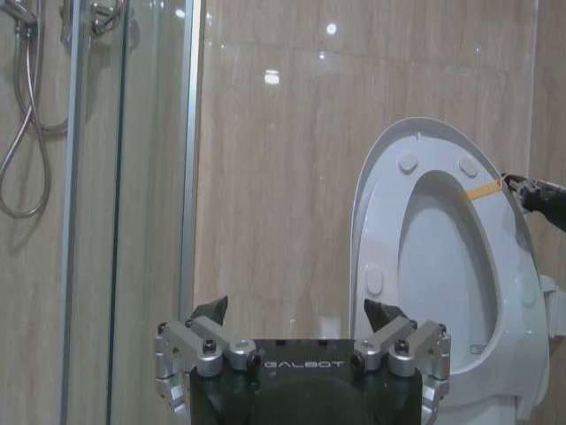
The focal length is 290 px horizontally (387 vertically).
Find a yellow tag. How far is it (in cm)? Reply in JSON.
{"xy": [492, 188], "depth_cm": 61.4}
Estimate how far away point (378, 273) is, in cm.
55.0
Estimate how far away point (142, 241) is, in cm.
59.9
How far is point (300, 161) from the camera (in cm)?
87.4
